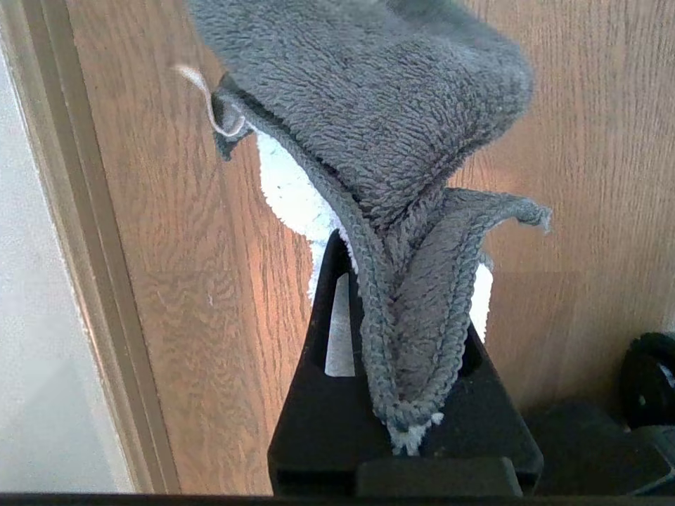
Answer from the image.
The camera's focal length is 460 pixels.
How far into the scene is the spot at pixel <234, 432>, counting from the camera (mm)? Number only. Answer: 609
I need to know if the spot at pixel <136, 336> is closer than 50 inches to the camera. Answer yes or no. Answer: yes
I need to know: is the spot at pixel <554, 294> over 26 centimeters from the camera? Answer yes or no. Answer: yes
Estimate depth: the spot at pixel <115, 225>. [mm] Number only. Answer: 487
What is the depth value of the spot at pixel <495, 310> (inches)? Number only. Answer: 20.6
